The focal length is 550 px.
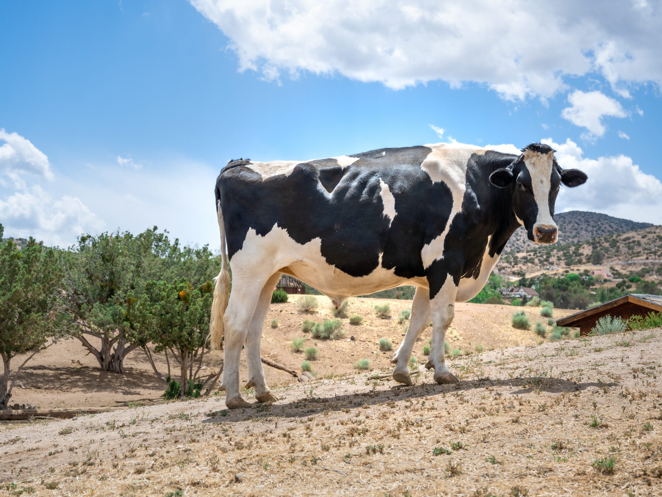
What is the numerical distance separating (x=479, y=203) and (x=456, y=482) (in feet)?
14.4

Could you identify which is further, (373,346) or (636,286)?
(636,286)

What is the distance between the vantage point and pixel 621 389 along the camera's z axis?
569cm

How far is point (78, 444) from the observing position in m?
6.51

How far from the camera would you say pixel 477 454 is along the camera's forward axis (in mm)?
4310

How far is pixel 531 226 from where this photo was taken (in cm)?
717

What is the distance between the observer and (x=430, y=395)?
6525mm

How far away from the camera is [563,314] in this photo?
38.5 m

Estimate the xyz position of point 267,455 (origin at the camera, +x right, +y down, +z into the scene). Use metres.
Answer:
(-0.55, 1.80, 4.77)

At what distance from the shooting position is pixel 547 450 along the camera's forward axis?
426 centimetres

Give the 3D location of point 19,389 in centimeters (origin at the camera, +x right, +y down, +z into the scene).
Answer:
(-1128, 510, 2014)

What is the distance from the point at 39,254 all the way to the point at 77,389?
227 inches

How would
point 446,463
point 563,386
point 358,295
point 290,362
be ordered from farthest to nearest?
point 290,362 > point 358,295 > point 563,386 > point 446,463

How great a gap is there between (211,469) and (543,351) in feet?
23.4

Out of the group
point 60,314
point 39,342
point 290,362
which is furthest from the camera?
point 290,362

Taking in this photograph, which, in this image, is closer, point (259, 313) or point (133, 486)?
point (133, 486)

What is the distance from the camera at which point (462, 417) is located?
530 cm

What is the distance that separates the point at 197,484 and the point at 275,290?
3392cm

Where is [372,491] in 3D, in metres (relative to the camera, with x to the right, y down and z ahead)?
(0.29, 1.71, 3.85)

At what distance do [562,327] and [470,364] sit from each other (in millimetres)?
27986

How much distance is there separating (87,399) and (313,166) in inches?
629

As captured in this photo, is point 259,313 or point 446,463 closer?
point 446,463

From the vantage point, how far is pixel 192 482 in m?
4.38
